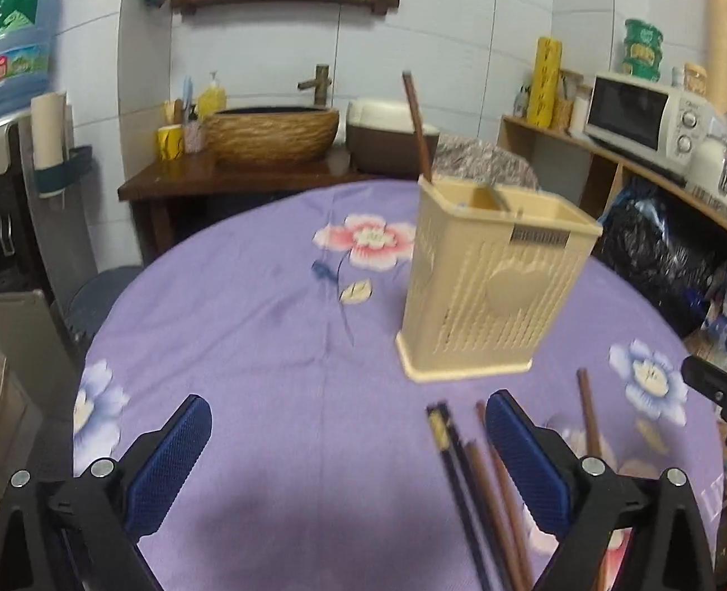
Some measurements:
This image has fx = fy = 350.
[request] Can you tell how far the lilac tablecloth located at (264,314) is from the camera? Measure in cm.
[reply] 33
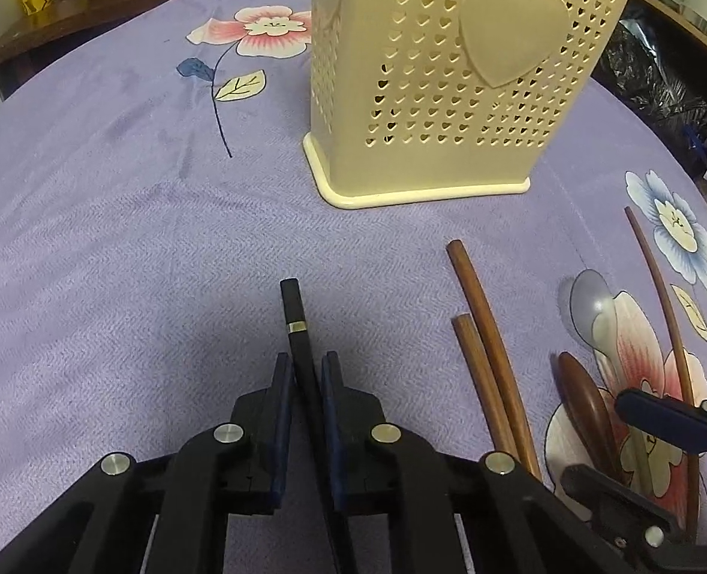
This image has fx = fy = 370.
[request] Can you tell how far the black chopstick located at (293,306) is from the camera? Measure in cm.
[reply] 14
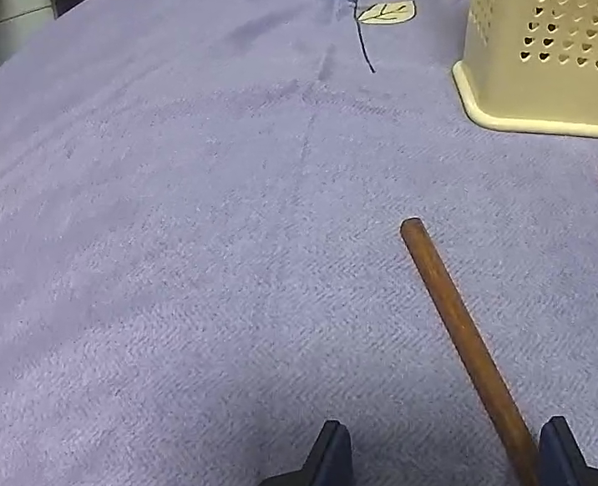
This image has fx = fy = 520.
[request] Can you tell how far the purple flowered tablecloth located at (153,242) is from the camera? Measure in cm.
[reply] 18
